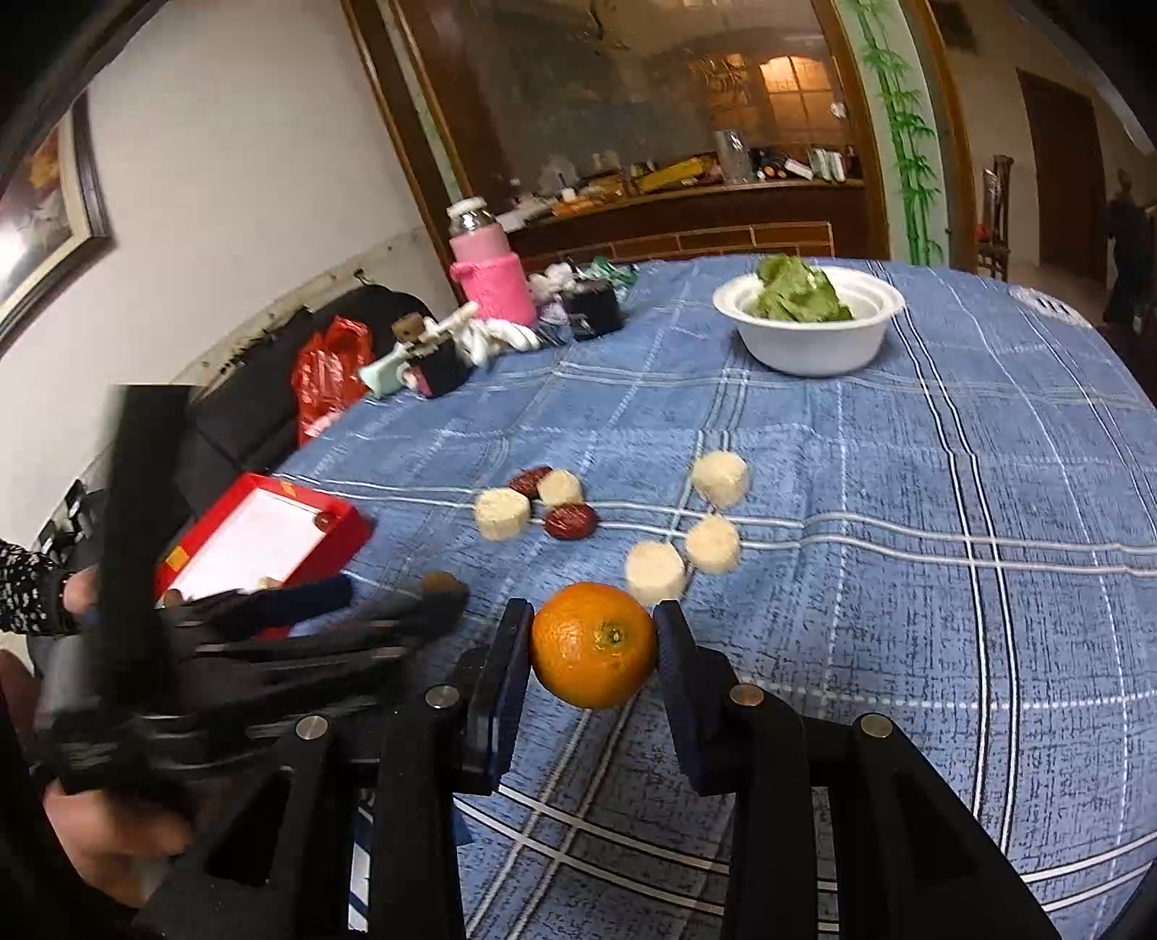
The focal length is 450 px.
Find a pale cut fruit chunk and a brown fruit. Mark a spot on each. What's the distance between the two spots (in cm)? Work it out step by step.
Pale cut fruit chunk: pixel (656, 575), depth ~ 18.8 cm
Brown fruit: pixel (572, 520), depth ~ 23.0 cm
Gap in the image plane ~ 4.4 cm
Depth gap = 23.0 - 18.8 = 4.2 cm
Distance = sqrt(gap in the image plane**2 + depth gap**2) = sqrt(4.4**2 + 4.2**2) = 6.1 cm
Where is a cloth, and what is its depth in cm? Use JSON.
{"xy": [946, 520], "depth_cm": 16.8}
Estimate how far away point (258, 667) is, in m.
0.087
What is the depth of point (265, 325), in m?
1.156
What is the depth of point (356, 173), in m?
1.264
